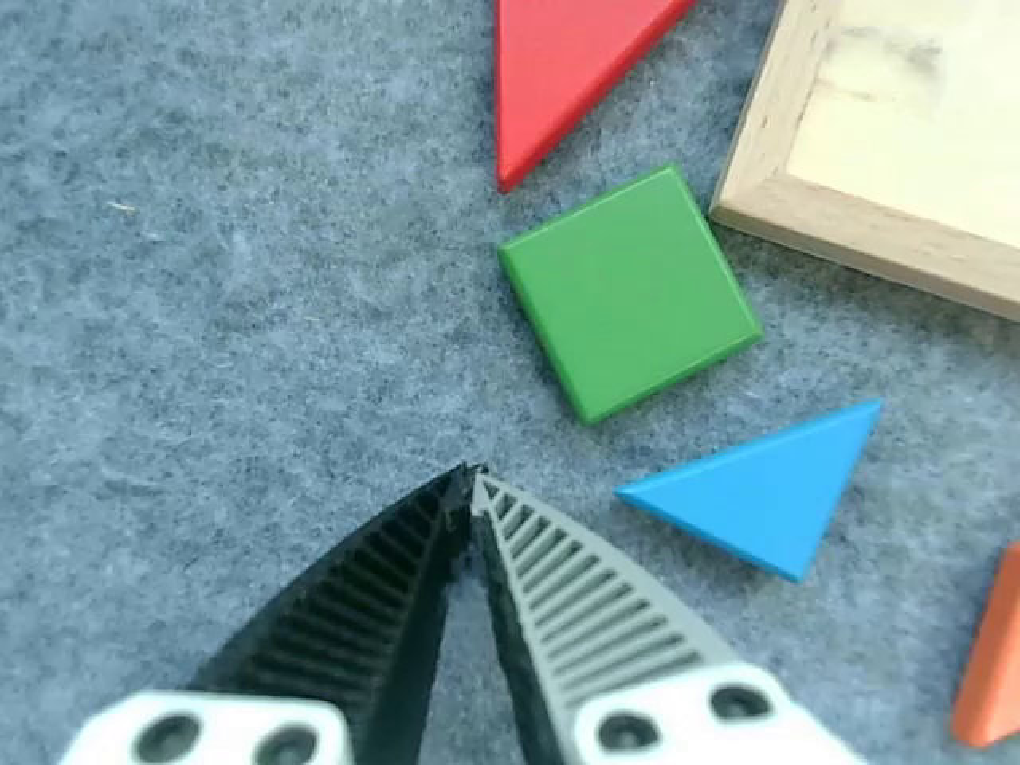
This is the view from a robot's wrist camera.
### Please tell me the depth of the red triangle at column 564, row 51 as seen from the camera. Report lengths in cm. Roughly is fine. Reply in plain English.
From where the picture was taken, the red triangle at column 564, row 51 is about 13 centimetres away.

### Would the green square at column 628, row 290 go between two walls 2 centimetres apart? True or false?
false

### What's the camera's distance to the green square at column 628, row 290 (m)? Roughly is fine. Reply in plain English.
The distance from the camera to the green square at column 628, row 290 is 0.13 metres.

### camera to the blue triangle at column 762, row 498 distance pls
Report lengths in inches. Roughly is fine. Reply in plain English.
The blue triangle at column 762, row 498 has a depth from the camera of 5 inches.

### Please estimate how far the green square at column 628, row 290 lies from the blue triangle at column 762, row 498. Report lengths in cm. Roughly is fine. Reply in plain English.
Between the green square at column 628, row 290 and the blue triangle at column 762, row 498, the distance is 4 centimetres.

